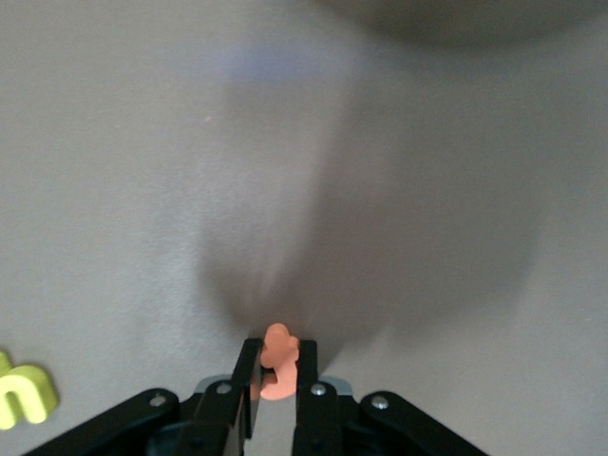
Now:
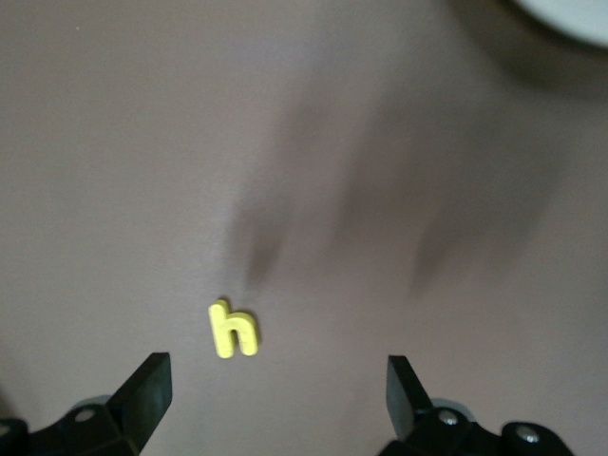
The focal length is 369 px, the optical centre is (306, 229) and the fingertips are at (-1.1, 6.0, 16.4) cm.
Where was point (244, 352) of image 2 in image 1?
[31, 421]
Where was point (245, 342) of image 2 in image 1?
[28, 406]
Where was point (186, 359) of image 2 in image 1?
out of view
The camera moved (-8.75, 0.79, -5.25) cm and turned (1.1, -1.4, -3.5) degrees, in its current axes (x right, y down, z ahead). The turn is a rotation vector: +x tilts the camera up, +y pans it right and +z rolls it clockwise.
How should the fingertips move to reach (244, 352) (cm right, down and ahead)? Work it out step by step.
Same point in image 1: (31, 421)
Lens distortion: small
With the camera's turn undone = (31, 421) rotated by (-1.1, 1.4, 3.5) degrees = (31, 410)
Parallax in x = 31 - 244 = -213 px
Pixels from centre = 31 - 306 = -275 px
Depth = (focal length * move right - pixels from centre * move ahead) / parallax = (369 * (-8.75) - (-275) * (-5.25)) / (-213) = (-3228.75 - 1443.75) / (-213) = -4672.5 / (-213) = 21.9 cm
Right of the camera = (x - centre x) * depth / focal length = (244 - 306) * 21.9 / 369 = -3.7 cm
Down from the camera = (y - centre y) * depth / focal length = (352 - 229) * 21.9 / 369 = 7.3 cm
From the fingertips = (right, down, depth) - fingertips = (-3.7, 7.3, 21.9) - (-1.1, 6.0, 16.4) = (-2.6, 1.3, 5.5) cm
Is that point where the fingertips would close? no
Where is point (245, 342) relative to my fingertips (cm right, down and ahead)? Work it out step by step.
Same point in image 1: (28, 406)
Lens distortion: small
With the camera's turn undone = (28, 406) rotated by (-1.1, 1.4, 3.5) degrees = (29, 395)
Parallax in x = 29 - 245 = -216 px
Pixels from centre = 29 - 306 = -277 px
Depth = (focal length * move right - pixels from centre * move ahead) / parallax = (369 * (-8.75) - (-277) * (-5.25)) / (-216) = (-3228.75 - 1454.25) / (-216) = -4683 / (-216) = 21.7 cm
Right of the camera = (x - centre x) * depth / focal length = (245 - 306) * 21.7 / 369 = -3.6 cm
Down from the camera = (y - centre y) * depth / focal length = (342 - 229) * 21.7 / 369 = 6.6 cm
From the fingertips = (right, down, depth) - fingertips = (-3.6, 6.6, 21.7) - (-1.1, 6.0, 16.4) = (-2.5, 0.6, 5.3) cm
Is that point where the fingertips would close? no
